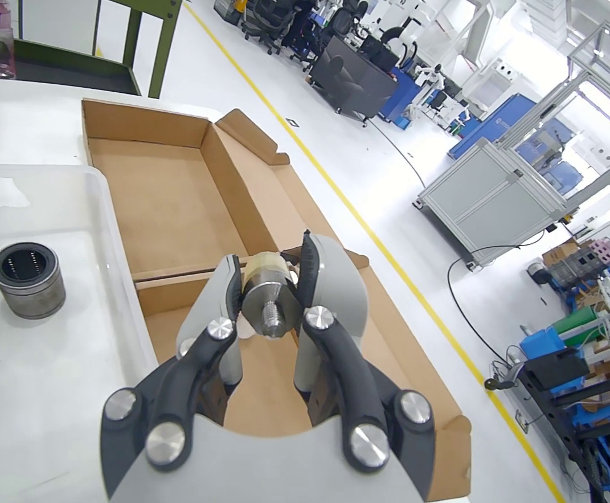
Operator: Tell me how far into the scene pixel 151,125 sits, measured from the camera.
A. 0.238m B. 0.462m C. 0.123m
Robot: B.
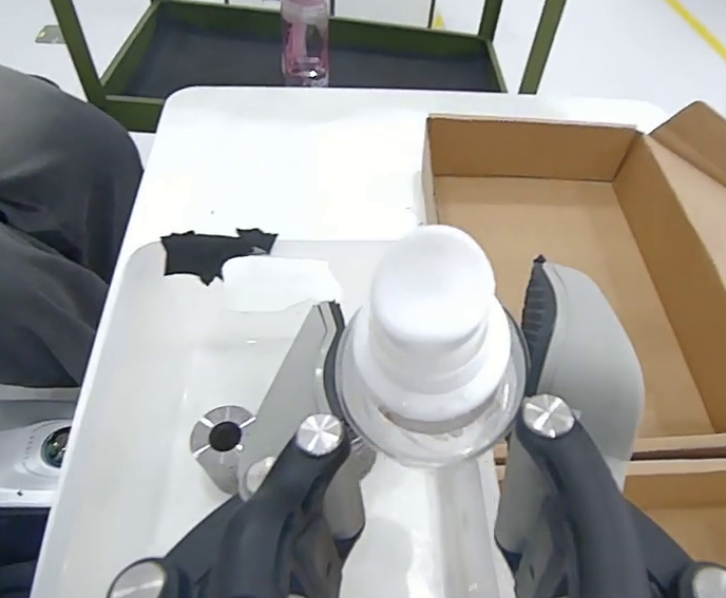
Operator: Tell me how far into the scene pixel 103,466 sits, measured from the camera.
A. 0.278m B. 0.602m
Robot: A.
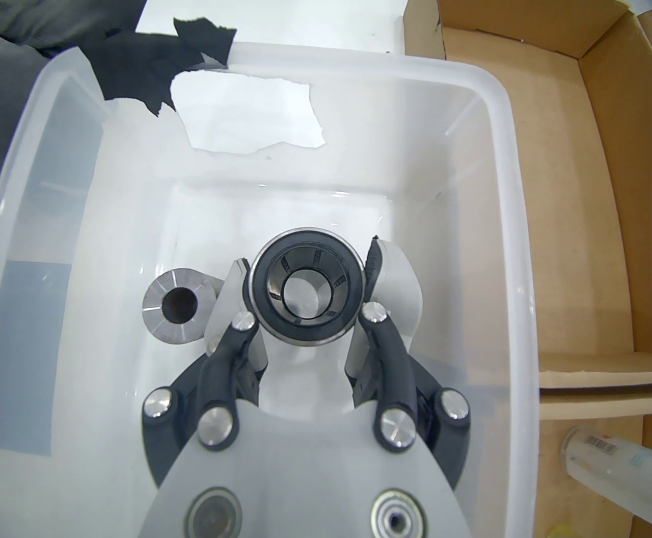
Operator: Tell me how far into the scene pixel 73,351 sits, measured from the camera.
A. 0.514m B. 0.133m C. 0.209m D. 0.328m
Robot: B.
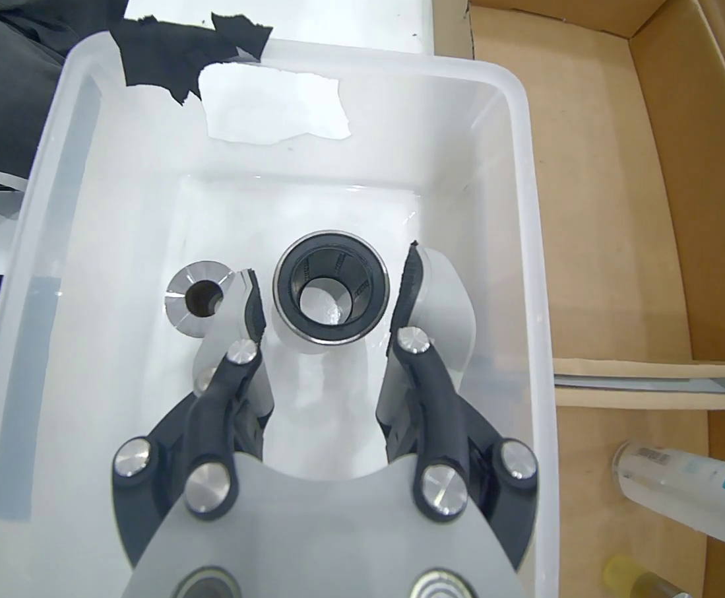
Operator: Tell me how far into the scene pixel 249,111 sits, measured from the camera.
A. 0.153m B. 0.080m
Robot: A.
